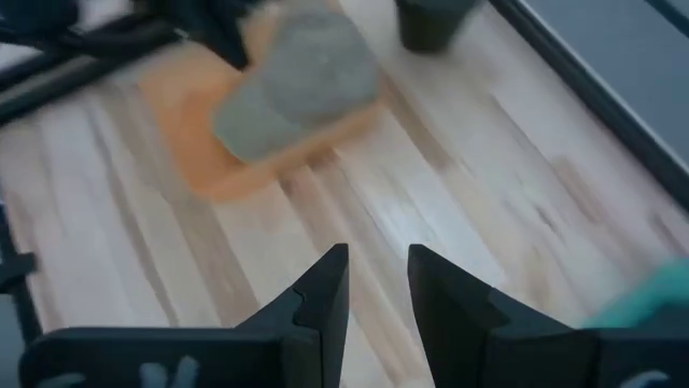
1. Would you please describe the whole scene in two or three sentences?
A slightly blurry view looks down on a light wooden surface with a striped plank pattern, with two black gripper fingers at the bottom. Near the top left is an orange container with something soft-looking and greyish-green in it, and a dark, cup-like object is cut off by the top edge. Dark bars cross the top corners, and part of a teal object shows at the right edge.
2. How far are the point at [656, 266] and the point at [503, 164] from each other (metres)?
0.203
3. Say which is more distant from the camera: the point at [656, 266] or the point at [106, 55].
point at [106, 55]
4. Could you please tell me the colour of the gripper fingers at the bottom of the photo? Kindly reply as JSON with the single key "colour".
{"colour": "black"}
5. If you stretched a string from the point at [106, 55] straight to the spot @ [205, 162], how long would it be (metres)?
0.209
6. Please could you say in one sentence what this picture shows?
It shows a black gripper above a pale wooden surface, with an orange container holding something greyish-green and a few other objects around the edges.
